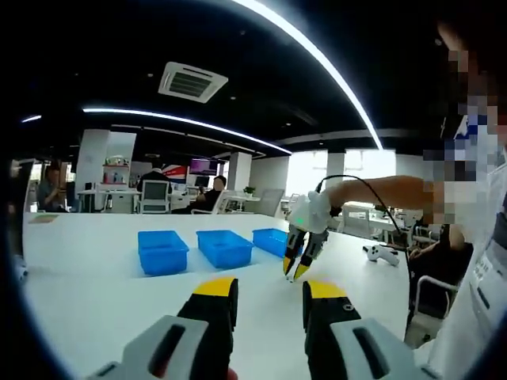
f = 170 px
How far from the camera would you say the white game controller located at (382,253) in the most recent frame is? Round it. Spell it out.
forty-eight centimetres

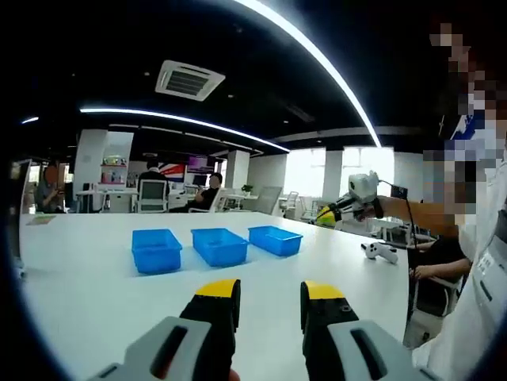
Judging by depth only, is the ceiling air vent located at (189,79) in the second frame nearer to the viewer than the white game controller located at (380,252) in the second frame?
no

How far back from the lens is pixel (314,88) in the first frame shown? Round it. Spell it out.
two hundred seventeen centimetres

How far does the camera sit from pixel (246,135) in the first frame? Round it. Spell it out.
four hundred five centimetres

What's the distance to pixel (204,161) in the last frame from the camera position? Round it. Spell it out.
three hundred eleven centimetres

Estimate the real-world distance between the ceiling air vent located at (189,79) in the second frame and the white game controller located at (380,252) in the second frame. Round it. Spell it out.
two hundred seventy centimetres

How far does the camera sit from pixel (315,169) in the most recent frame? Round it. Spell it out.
four hundred fifty-four centimetres

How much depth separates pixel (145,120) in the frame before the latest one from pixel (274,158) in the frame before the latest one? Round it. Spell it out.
two hundred fifteen centimetres

